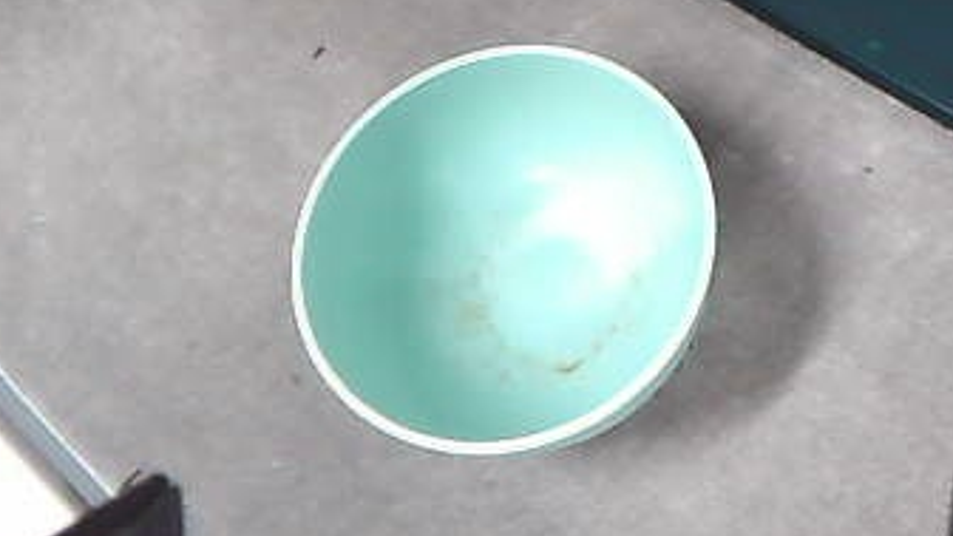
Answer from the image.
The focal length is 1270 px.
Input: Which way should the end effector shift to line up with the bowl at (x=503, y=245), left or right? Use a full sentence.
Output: With respect to the fingers, the bowl at (x=503, y=245) is located on the left.
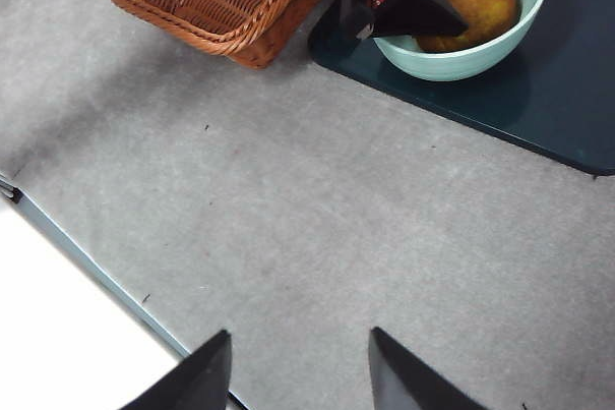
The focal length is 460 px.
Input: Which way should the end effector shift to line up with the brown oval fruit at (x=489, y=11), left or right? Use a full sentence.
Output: With respect to the fingers, the brown oval fruit at (x=489, y=11) is located on the right.
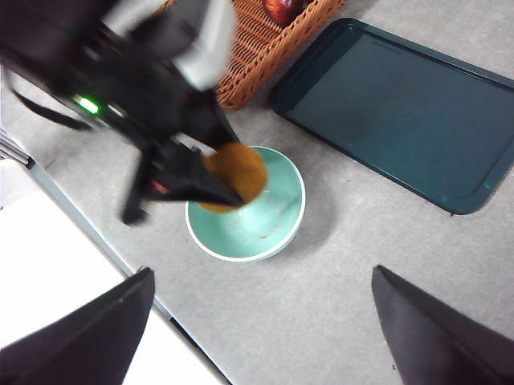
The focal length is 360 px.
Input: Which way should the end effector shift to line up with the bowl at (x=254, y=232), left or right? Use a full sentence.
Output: With respect to the fingers, the bowl at (x=254, y=232) is located on the left.
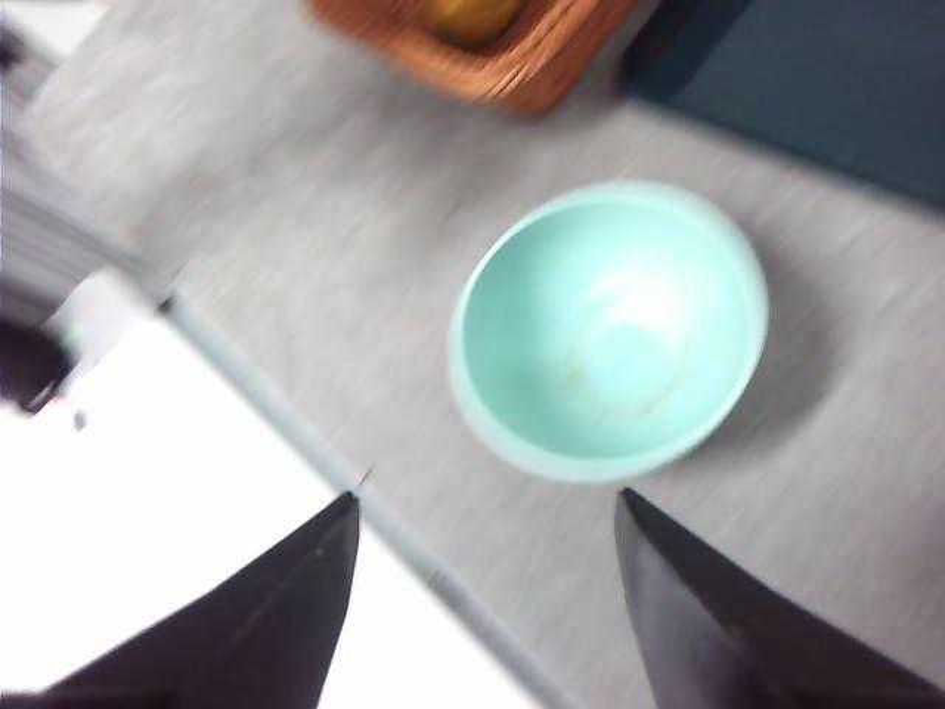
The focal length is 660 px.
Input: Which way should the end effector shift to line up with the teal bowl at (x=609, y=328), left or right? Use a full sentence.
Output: With respect to the fingers, the teal bowl at (x=609, y=328) is located on the right.
